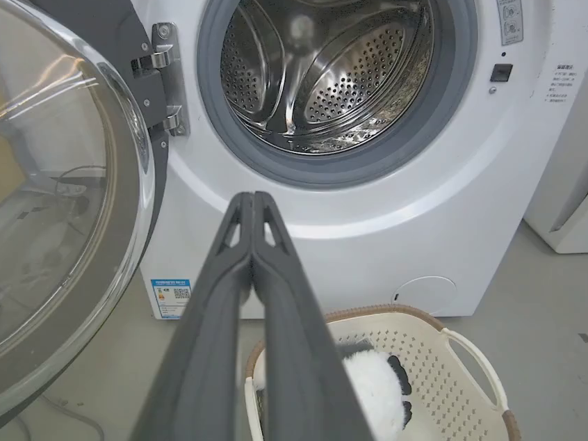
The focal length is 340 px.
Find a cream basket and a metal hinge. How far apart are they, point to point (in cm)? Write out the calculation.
Cream basket: pixel (455, 415), depth ≈ 44.9 cm
Metal hinge: pixel (162, 60), depth ≈ 38.1 cm
Gap in the image plane ≈ 59.5 cm
Depth gap = 44.9 - 38.1 = 6.8 cm
Straight-line distance = √(gap in the image plane² + depth gap²) = √(59.5² + 6.8²) = 59.9 cm
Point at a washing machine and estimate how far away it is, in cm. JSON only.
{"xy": [388, 137], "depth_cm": 48.2}
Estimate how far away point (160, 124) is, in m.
0.404
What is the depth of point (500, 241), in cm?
52.7
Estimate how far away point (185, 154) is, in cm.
47.7
